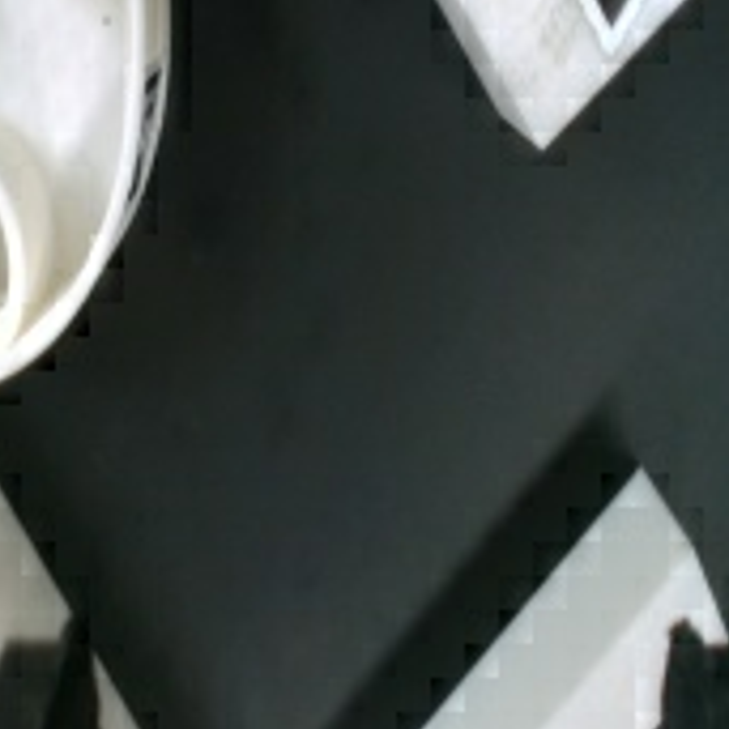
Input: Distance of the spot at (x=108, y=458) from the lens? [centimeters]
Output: 19.5 cm.
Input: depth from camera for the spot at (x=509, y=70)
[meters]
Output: 0.148 m, roughly.
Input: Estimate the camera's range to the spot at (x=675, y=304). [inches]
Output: Looks like 7.9 in.
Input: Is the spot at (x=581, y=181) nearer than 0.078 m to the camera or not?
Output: no
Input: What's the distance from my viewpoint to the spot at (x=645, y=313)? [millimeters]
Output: The depth is 200 mm.
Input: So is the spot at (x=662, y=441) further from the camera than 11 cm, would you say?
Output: yes
